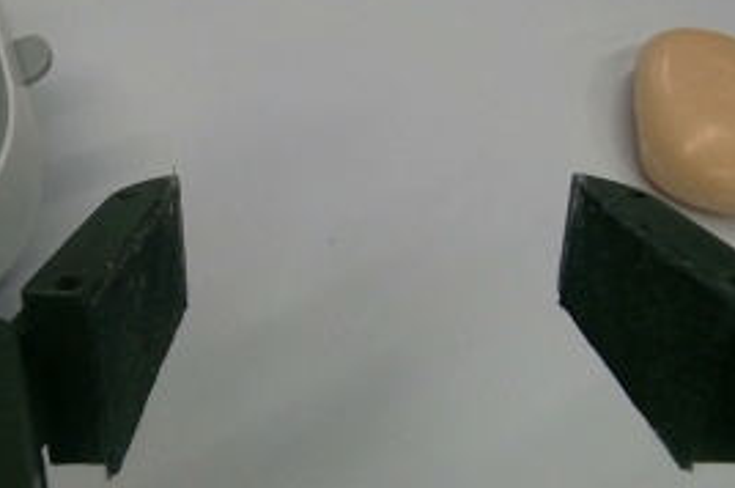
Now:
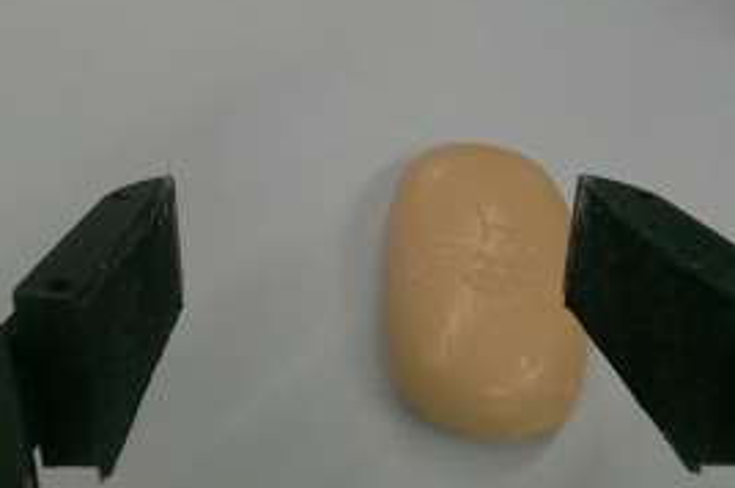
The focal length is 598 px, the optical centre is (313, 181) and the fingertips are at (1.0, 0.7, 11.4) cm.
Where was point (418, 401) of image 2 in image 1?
[663, 187]
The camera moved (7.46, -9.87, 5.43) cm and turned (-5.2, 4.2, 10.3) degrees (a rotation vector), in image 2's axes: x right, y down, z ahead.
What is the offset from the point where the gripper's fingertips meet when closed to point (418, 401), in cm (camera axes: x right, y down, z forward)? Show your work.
In image 1: (663, 187)
Lens distortion: small
Corrected for the turn = (663, 187) rotated by (5.2, -4.2, -10.3) degrees = (600, 77)
Disparity in y = 77 - 401 = -324 px
Pixels from centre = 77 - 181 = -104 px
Depth = (focal length * move down - pixels from centre * move ahead) / disparity = (598 * (-9.87) - (-104) * 5.43) / (-324) = (-5902.26 - (-564.72)) / (-324) = -5337.54 / (-324) = 16.5 cm
Right of the camera = (x - centre x) * depth / focal length = (418 - 313) * 16.5 / 598 = 2.9 cm
Down from the camera = (y - centre y) * depth / focal length = (401 - 181) * 16.5 / 598 = 6.1 cm
Offset = (right, down, depth) - fingertips = (2.9, 6.1, 16.5) - (1.0, 0.7, 11.4) = (1.9, 5.4, 5.1) cm
Between the fingers? no
